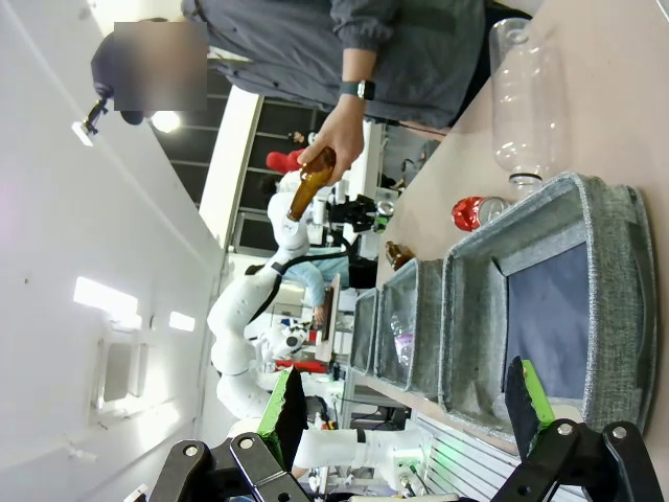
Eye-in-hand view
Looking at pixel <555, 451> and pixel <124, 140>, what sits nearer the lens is pixel <555, 451>.
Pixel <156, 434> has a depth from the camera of 3.64 metres.
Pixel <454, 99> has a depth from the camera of 0.68 metres.
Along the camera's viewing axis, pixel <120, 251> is 2.80 metres out.
